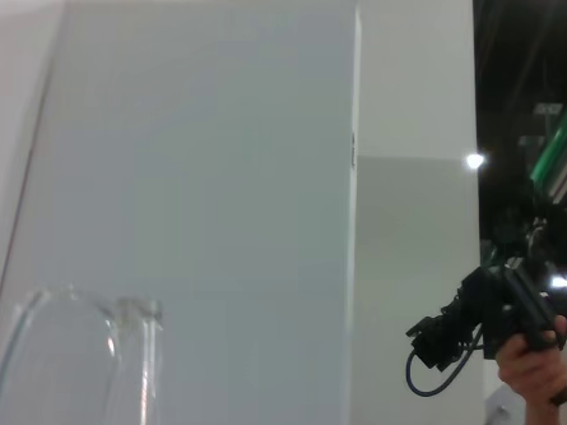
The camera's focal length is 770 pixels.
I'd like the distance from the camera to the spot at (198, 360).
32.8 in
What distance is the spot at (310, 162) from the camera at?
37.1 in
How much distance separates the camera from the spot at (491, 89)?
222.0 in
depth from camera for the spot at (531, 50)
203.4 in
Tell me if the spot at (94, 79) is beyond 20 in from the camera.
yes
